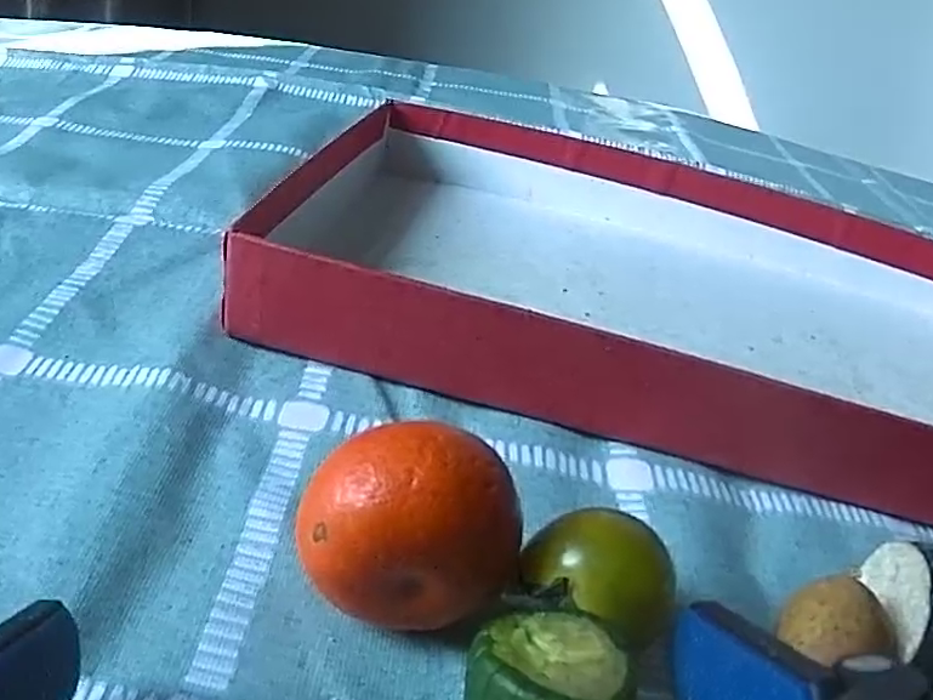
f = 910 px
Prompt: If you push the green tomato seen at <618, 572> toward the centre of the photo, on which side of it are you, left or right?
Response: right

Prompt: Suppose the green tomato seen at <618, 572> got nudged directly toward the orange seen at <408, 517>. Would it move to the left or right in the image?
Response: left

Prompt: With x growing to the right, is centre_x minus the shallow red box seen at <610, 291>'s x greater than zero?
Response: no

